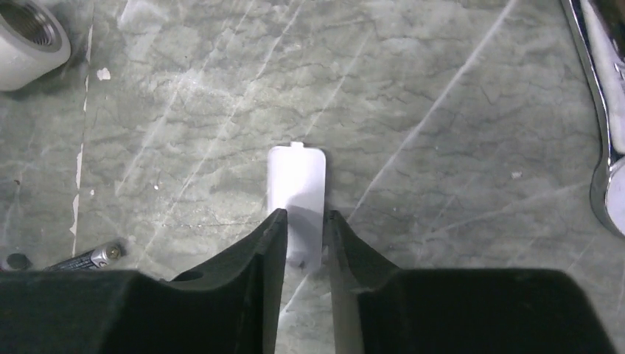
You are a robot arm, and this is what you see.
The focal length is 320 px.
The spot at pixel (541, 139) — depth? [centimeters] That's 14.0 centimeters.
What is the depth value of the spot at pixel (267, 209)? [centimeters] I'd say 15.8 centimeters.
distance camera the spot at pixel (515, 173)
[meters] It's roughly 0.144 meters from the lens.
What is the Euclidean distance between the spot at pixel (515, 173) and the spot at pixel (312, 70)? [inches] It comes to 4.1 inches.
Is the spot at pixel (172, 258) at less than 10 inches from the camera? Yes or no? Yes
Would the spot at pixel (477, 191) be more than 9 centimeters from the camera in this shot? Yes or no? Yes
